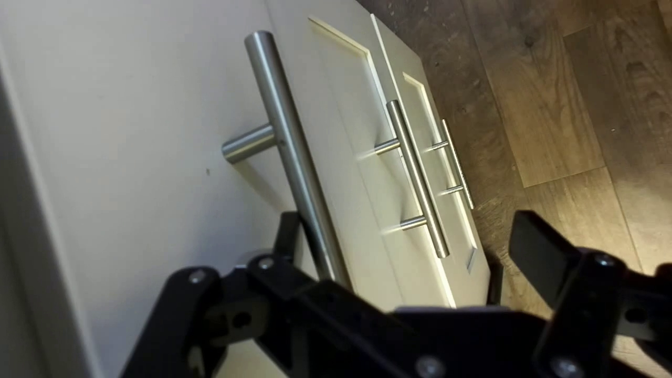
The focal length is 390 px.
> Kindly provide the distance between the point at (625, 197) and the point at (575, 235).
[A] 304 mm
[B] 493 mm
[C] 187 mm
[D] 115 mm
[D] 115 mm
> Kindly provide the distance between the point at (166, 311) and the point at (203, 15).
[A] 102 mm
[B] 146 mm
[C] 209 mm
[B] 146 mm
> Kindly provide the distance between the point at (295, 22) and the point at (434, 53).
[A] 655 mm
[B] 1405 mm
[A] 655 mm
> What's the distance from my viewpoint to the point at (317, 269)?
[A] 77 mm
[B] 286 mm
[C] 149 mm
[C] 149 mm
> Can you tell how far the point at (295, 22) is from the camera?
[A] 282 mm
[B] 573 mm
[A] 282 mm
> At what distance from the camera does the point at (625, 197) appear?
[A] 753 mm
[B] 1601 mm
[A] 753 mm
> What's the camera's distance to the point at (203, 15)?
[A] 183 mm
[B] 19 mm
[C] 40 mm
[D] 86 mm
[A] 183 mm
